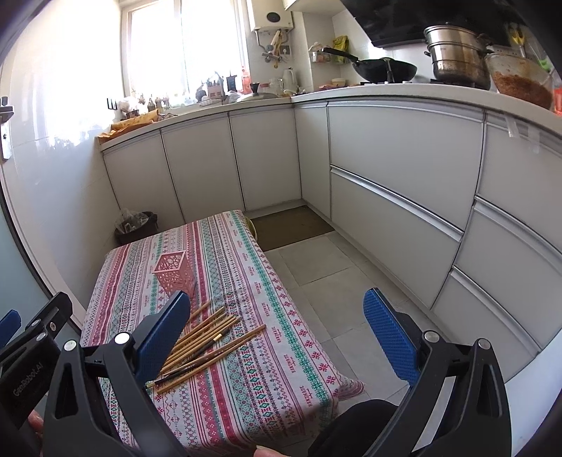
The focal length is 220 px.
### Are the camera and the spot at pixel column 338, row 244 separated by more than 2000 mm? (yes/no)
No

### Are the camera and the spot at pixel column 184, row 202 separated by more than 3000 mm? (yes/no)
No

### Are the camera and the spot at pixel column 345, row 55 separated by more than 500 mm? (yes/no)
Yes

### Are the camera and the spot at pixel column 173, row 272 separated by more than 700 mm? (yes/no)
No

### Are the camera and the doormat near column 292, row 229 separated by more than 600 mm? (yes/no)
Yes

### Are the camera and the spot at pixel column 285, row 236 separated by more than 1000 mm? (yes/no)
Yes

